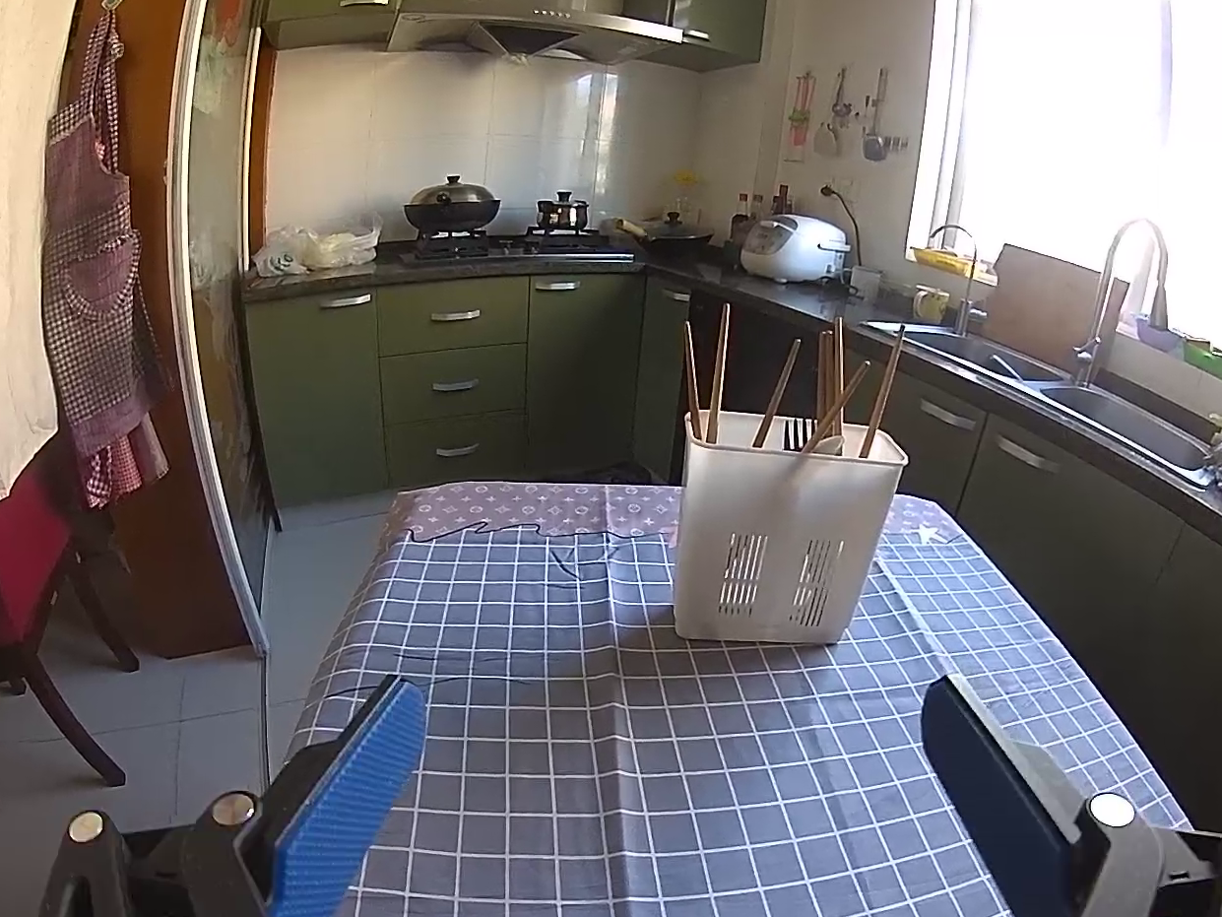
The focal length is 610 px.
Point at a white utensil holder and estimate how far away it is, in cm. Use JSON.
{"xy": [777, 534], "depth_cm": 39.3}
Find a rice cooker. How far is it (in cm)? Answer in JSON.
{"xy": [788, 249], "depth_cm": 164.8}
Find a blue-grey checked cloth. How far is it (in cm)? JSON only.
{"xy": [657, 863], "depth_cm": 28.1}
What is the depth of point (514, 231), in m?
2.090
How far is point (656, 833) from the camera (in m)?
0.298
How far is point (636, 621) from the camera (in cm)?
45.5
